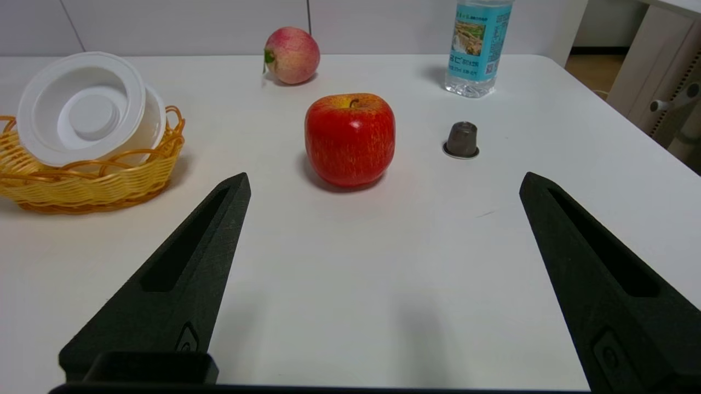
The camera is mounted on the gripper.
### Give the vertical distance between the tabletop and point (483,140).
0.0 centimeters

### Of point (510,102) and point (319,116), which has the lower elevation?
Point (510,102)

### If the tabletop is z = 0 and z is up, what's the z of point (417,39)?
2.5 centimeters

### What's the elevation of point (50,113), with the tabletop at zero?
6.3 centimeters

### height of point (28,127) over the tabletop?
6.1 centimeters

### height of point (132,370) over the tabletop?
13.6 centimeters

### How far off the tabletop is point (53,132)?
5.1 centimeters

